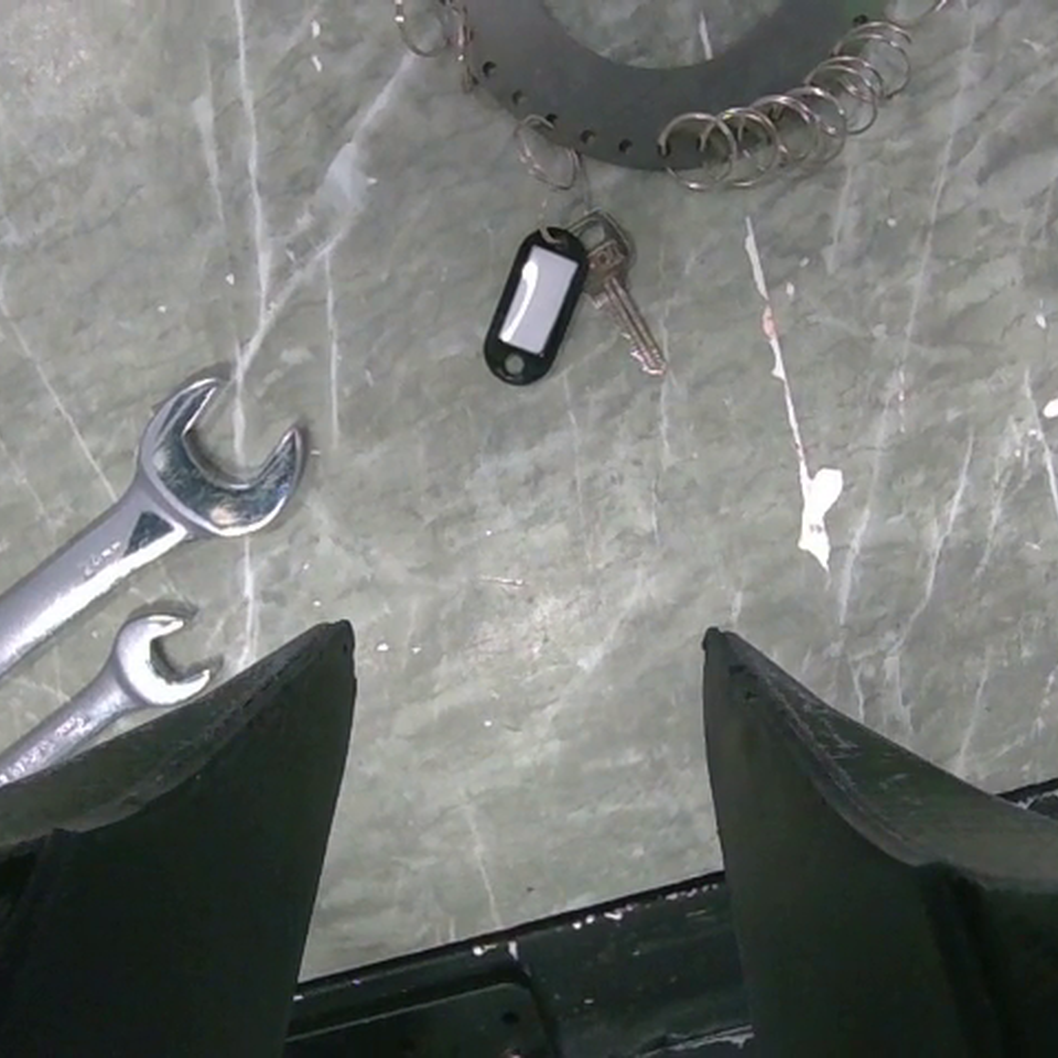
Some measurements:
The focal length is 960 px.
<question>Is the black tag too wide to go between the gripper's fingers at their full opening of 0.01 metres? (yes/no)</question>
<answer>Yes</answer>
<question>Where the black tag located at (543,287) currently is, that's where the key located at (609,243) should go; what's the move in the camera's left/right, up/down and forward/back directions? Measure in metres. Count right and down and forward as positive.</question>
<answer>[-0.020, 0.013, 0.001]</answer>
